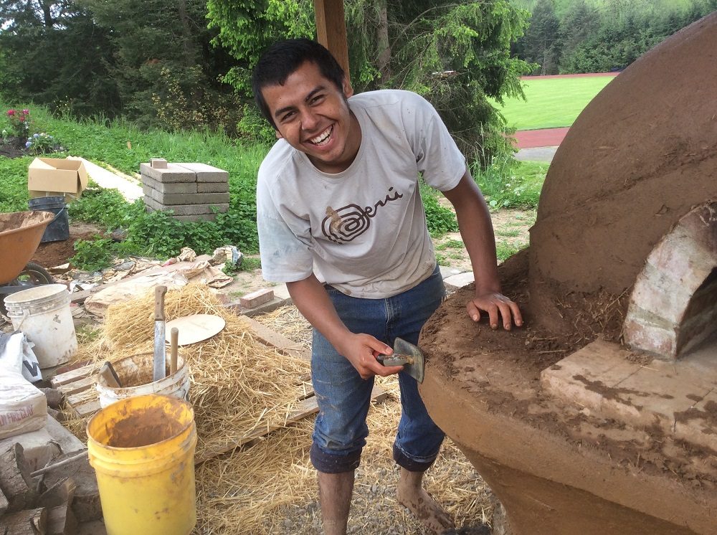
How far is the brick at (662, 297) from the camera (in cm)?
120.8
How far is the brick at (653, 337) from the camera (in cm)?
126.5
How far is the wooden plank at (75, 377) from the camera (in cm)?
374.2
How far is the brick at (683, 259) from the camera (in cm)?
116.1
